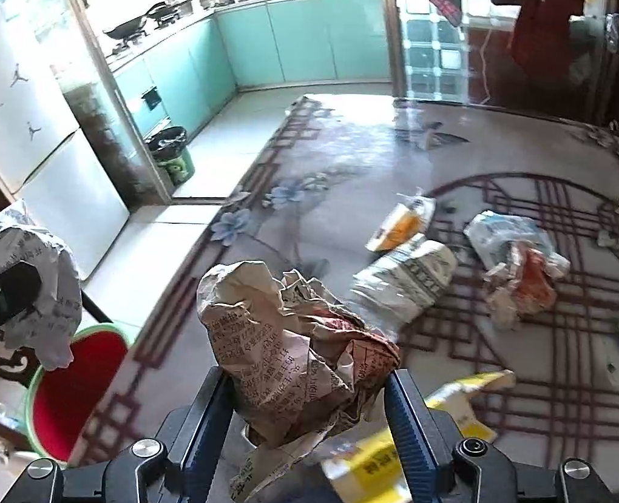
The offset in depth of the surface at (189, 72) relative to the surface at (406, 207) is 1839 mm.
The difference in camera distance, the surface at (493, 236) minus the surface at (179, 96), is -1834 mm.
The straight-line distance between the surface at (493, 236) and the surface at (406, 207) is 101 mm.
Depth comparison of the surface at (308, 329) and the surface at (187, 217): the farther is the surface at (187, 217).
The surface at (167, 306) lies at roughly 414 mm from the camera.
